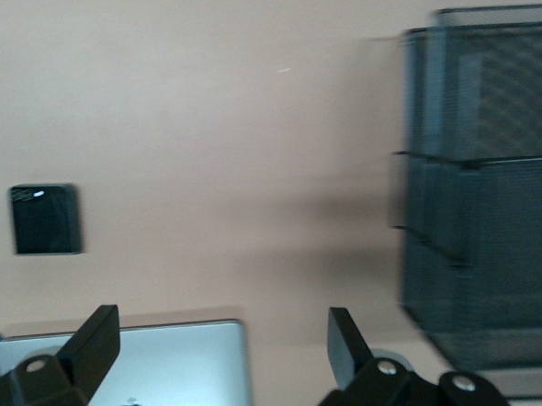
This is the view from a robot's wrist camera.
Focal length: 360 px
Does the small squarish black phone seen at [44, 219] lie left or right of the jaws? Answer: Left, that's it.
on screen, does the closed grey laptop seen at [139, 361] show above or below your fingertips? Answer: The closed grey laptop seen at [139, 361] appears below the fingertips in the camera image.
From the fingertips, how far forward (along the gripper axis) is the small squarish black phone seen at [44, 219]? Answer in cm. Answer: Still 25.0 cm.
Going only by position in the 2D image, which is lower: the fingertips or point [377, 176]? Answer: The fingertips are lower in the 2D image.
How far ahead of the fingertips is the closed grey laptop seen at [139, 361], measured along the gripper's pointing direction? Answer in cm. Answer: Close to 25.7 cm.
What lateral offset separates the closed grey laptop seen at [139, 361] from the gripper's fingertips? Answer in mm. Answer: Probably 125 mm to the left.
